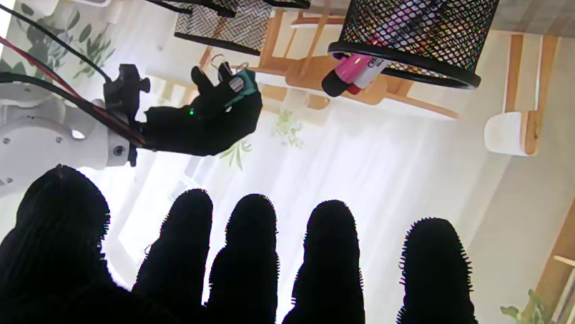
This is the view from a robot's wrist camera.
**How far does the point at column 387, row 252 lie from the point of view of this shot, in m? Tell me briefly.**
0.496 m, roughly.

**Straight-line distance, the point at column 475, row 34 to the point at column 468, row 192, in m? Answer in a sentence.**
The distance is about 0.283 m.

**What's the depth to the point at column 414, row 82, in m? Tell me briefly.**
Roughly 0.526 m from the viewpoint.

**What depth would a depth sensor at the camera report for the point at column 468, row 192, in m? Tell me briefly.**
Roughly 0.468 m from the viewpoint.

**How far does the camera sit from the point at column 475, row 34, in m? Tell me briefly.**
Approximately 0.224 m.

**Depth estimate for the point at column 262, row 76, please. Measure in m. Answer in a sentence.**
I'd estimate 0.679 m.

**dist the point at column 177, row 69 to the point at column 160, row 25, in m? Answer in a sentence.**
That's roughly 0.138 m.

